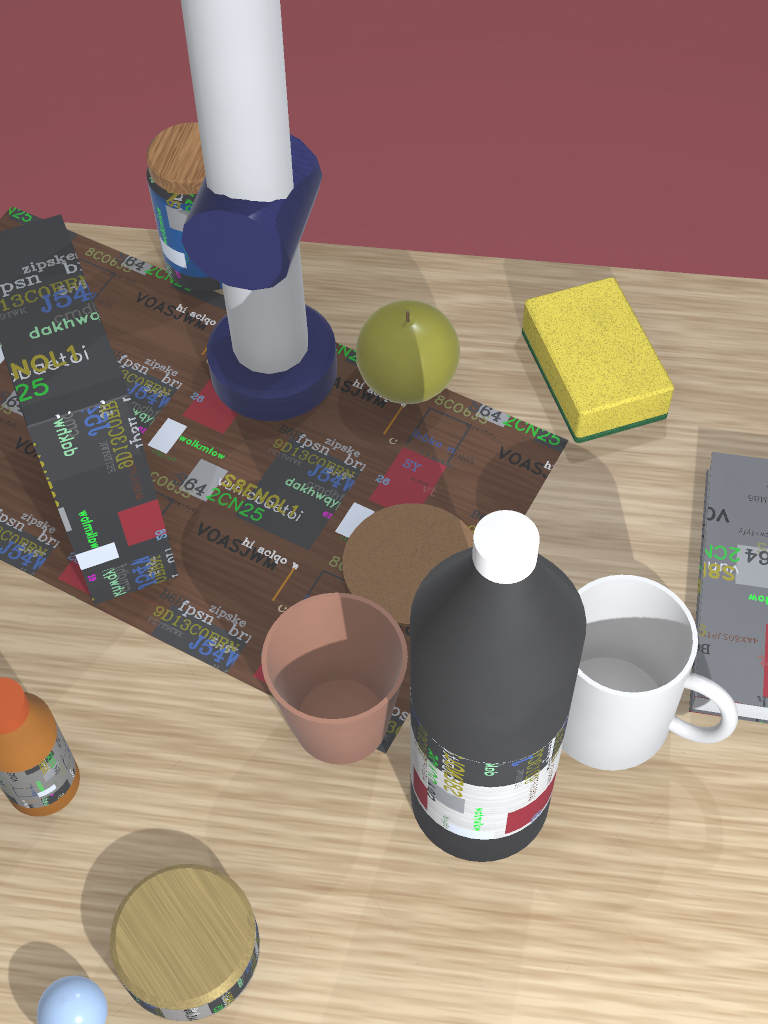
Question: At what distance from the camera does the mug @ (634, 659) appear?
Answer: 37.9in

Question: Do you think the cup @ (336, 673) or the ball @ (72, 1002) is closer to the camera?
Answer: the ball

Question: What's the depth to the sponge @ (596, 360)?
Answer: 41.8in

Question: I want the one farther from the camera, pixel (762, 378) or pixel (340, 230).
Answer: pixel (340, 230)

Question: How far is pixel (538, 335) beyond pixel (465, 820) as seen from the camera?
Answer: 9.3in

Question: What's the length of the vector from pixel (300, 399) to the mug @ (634, 659)?
Answer: 12.1in

Question: Okay, pixel (409, 237) versus pixel (300, 399): which one's closer to the camera?
Answer: pixel (300, 399)

Question: Where along the depth axis is pixel (344, 654), counting from the camera?
Answer: 37.1in

